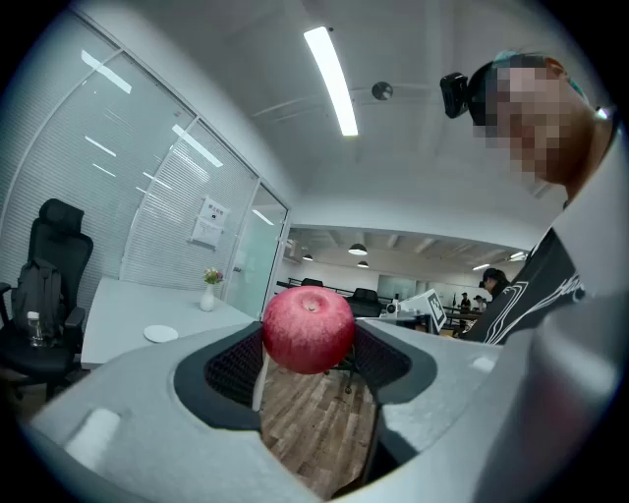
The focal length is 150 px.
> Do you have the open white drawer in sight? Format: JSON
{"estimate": false}
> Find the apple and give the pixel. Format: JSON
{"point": [309, 328]}
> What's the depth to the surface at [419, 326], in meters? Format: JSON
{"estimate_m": 0.18}
